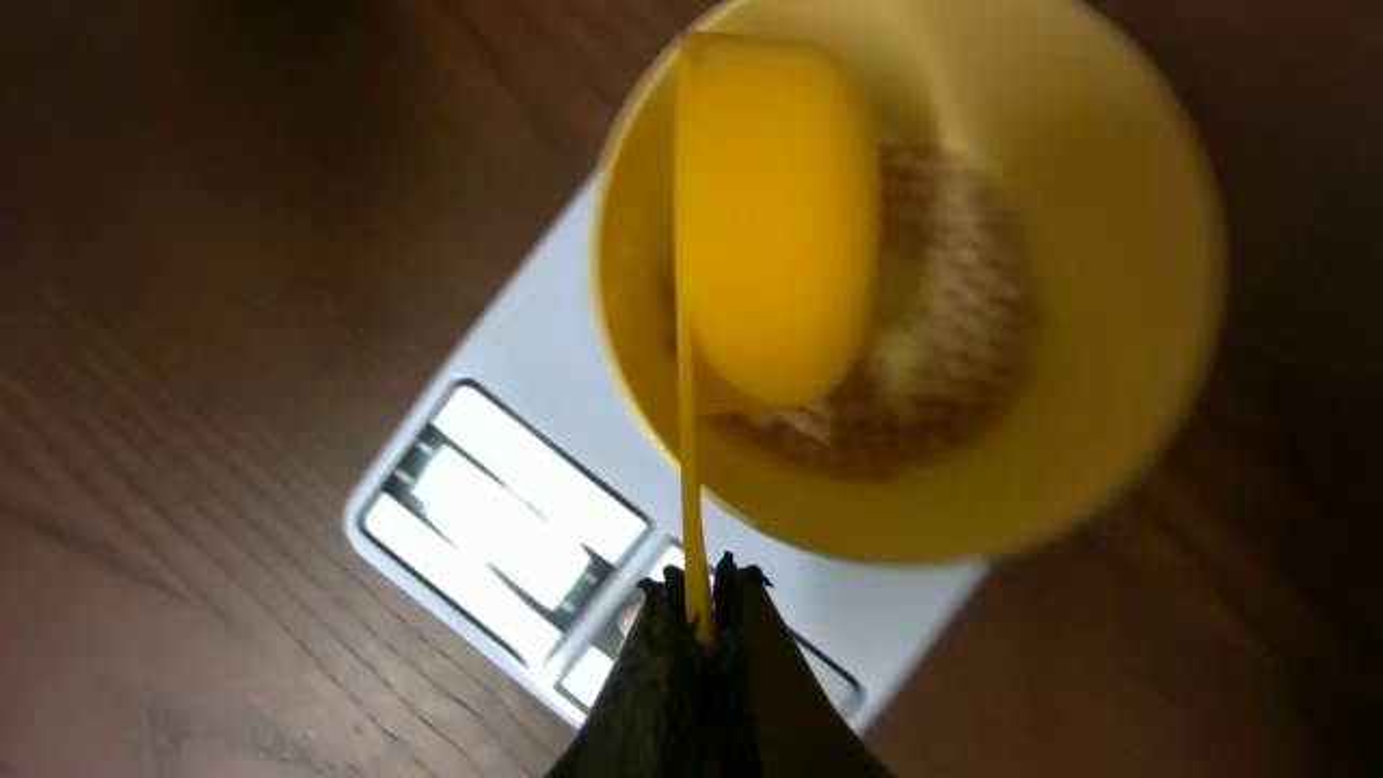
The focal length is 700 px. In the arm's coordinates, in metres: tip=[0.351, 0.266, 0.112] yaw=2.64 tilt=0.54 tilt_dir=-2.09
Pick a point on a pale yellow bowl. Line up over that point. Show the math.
Pale yellow bowl: pixel (1092, 467)
Going straight down, the gripper lands at: (682, 553)
Gap right in the picture ≈ 0.081 m
Gap up in the picture ≈ 0.024 m
Picture right, in the arm's axes = (cos(yaw), sin(yaw)) = (cos(2.64), sin(2.64)) = (-0.877, 0.481)
Picture up, in the arm's axes = (-sin(yaw), cos(yaw)) = (-0.481, -0.877)
Move = gap right * picture right + gap up * picture up = 0.081 * (-0.877, 0.481) + 0.024 * (-0.481, -0.877) = (-0.083, 0.018) m
Target = tip + move = (0.351, 0.266) + (-0.083, 0.018) = (0.268, 0.284) m
Length of the move = sqrt((-0.083)^2 + 0.018^2) = 0.085 m
Lined up before moving (within 0.02 m)? 0.085 >= 0.02, so no
